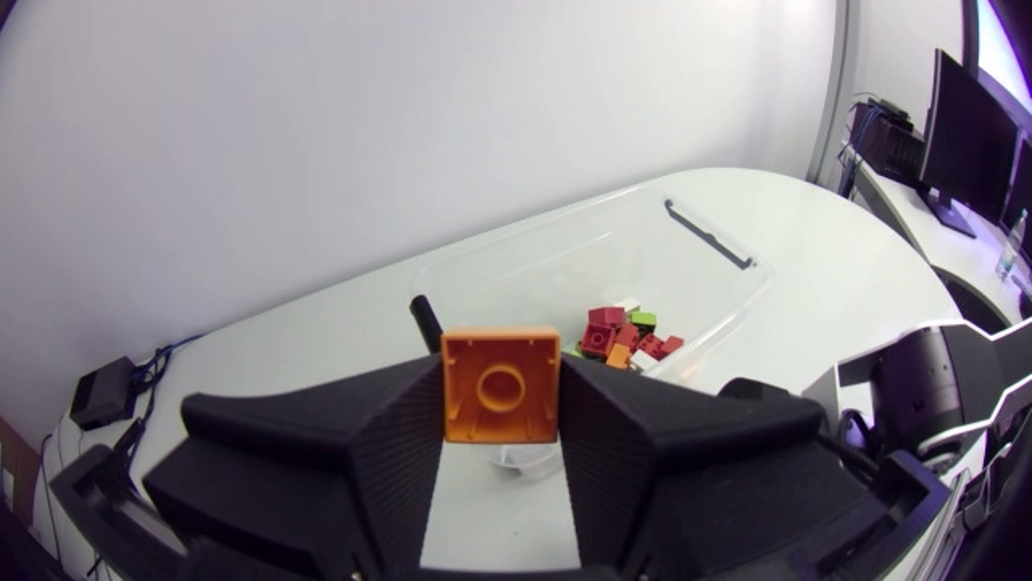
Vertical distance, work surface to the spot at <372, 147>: 20 cm.
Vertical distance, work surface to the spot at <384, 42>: 35 cm.
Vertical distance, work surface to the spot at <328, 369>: 0 cm.
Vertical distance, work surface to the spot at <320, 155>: 22 cm.
